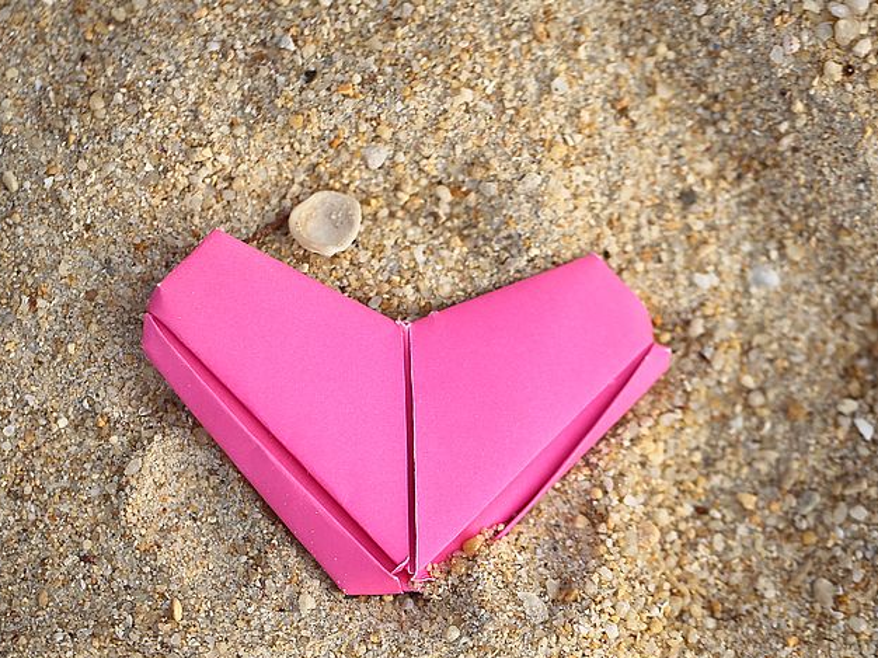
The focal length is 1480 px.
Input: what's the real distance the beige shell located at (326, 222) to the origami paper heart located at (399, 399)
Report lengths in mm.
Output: 28
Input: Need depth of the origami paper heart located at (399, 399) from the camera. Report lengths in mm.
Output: 205
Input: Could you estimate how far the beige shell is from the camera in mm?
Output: 210
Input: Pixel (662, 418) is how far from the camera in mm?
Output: 218
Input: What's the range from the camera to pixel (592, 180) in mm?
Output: 217
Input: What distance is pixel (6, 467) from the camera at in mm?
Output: 209
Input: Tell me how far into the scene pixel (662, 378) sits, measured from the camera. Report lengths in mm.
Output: 220
